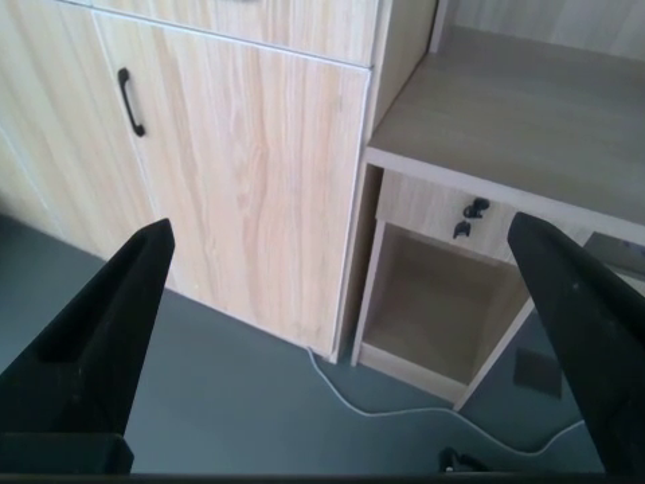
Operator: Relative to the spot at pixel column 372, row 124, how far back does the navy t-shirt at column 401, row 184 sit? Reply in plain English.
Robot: I don't see the navy t-shirt anywhere in the frame.
